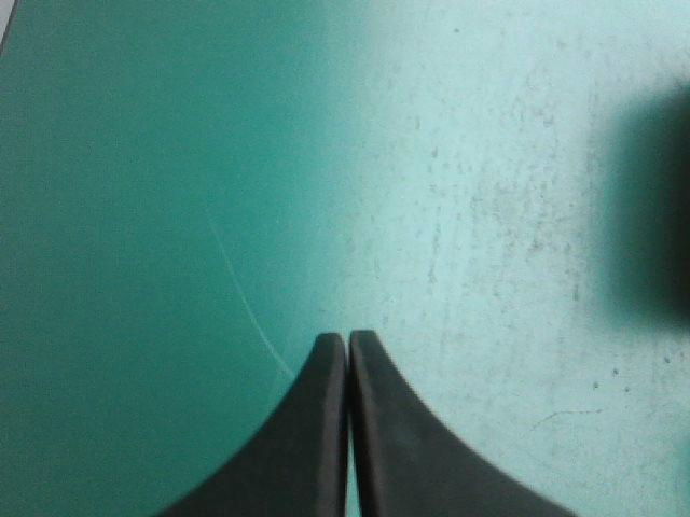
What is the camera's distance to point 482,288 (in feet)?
0.980

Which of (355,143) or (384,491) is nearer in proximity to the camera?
(384,491)

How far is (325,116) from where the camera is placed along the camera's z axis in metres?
0.318

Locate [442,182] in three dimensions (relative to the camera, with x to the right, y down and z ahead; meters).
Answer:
(0.060, -0.029, 0.313)

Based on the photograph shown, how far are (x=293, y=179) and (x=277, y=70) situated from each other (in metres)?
0.070

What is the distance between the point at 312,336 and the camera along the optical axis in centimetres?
28.7

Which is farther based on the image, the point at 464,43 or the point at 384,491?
the point at 464,43

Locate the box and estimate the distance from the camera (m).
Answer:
[671, 215], 0.313 m

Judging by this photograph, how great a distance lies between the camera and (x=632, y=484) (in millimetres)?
277

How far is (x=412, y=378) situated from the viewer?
285 millimetres

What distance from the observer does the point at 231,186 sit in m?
0.304

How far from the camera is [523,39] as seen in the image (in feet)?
1.105

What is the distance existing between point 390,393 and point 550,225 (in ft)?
0.820

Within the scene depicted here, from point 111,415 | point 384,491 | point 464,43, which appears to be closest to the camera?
point 384,491

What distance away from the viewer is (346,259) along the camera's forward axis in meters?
0.299

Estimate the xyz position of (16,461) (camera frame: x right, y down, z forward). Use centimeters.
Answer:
(-15.9, 11.3, 26.3)

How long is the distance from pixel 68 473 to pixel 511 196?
276 mm

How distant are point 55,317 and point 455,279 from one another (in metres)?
0.214
